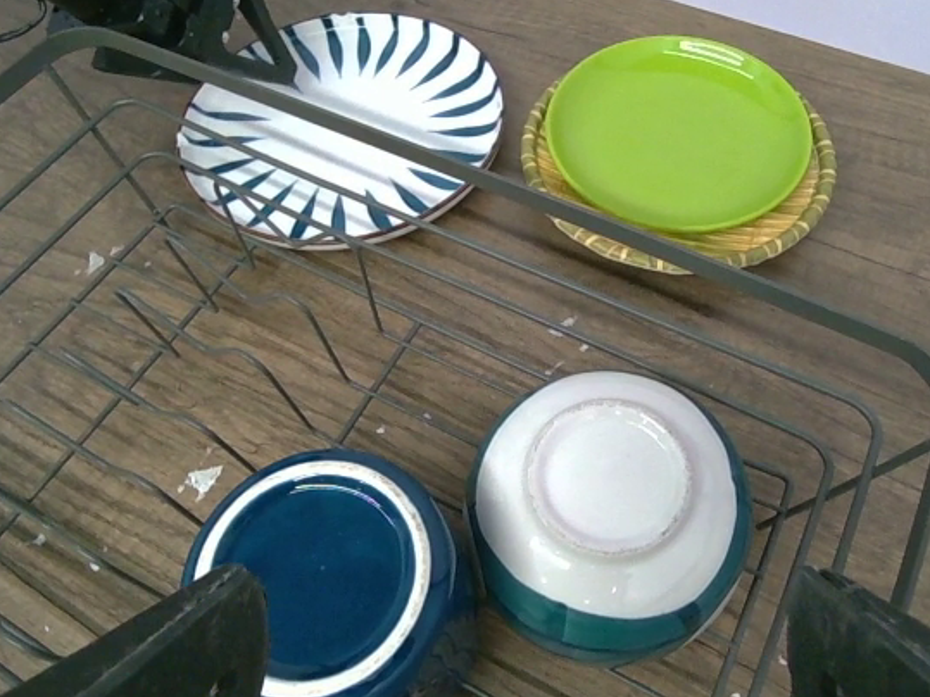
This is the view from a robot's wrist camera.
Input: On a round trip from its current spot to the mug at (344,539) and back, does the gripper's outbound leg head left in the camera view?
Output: Yes
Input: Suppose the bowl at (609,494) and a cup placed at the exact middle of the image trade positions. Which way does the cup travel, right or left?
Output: Right
